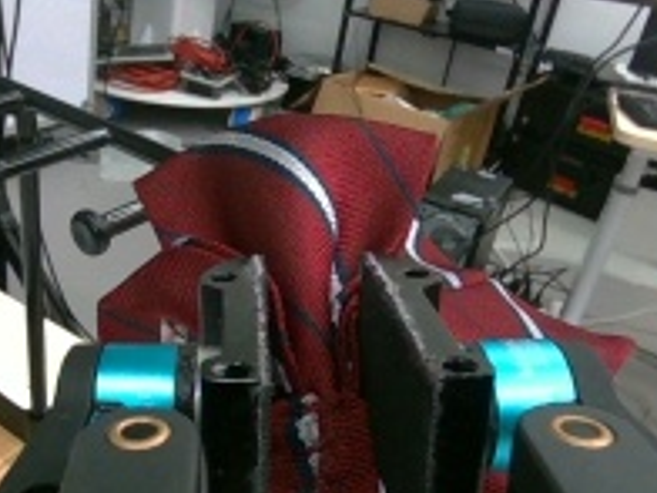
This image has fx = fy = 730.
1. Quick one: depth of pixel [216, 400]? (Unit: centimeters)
It's roughly 7.5 centimeters from the lens.
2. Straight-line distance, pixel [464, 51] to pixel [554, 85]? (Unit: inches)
I get 21.1 inches.
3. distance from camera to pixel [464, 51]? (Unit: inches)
Roughly 118.6 inches from the viewpoint.
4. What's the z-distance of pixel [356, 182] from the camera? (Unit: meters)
Looks like 0.124 meters.
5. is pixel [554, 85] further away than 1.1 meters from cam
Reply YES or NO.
YES.
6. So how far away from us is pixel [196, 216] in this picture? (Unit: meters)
The depth is 0.129 meters.
